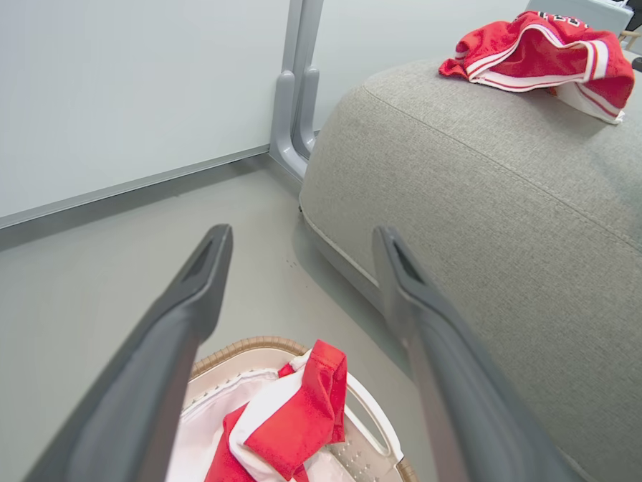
What's the physical length of the red-and-white garment at [542, 52]?
=> close to 18.7 centimeters
Depth comparison between the basket and the red-and-white garment at [542, 52]: which is farther?
=> The red-and-white garment.
How wide is the red-and-white garment at [542, 52] where the fingers would close on it?
=> 8.8 centimeters, roughly.
